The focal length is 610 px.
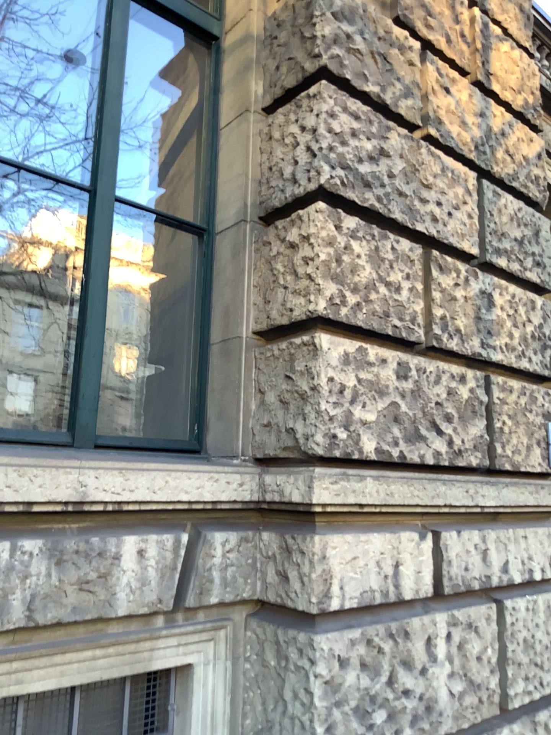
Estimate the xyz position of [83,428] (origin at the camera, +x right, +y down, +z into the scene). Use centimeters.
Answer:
(-70, 25, 223)

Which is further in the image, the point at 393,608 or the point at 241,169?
the point at 241,169

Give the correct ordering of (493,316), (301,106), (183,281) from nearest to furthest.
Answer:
(301,106), (493,316), (183,281)

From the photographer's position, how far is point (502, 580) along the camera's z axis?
2.69 meters

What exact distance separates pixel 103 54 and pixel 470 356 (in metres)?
2.07

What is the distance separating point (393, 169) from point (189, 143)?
152 centimetres

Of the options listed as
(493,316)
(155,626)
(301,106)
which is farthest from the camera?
(493,316)

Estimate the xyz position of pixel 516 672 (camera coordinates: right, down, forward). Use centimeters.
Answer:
(107, 138, 268)

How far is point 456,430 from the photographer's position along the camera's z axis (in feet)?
8.62

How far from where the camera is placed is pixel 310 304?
2264mm

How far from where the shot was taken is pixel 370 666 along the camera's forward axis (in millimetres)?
2104

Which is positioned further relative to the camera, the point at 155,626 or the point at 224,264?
the point at 224,264

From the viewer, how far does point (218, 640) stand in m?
2.14

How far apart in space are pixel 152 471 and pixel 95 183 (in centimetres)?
115

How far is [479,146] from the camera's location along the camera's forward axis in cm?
317

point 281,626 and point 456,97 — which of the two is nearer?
point 281,626

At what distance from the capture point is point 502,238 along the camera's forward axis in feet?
10.3

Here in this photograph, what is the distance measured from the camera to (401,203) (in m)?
2.63

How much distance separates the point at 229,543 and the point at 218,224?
4.45 feet

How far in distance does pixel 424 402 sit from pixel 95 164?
1.64 meters

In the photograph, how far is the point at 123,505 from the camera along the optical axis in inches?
76.1

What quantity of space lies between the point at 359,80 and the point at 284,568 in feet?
6.44

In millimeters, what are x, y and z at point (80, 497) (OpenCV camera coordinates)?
(-580, 410, 1814)
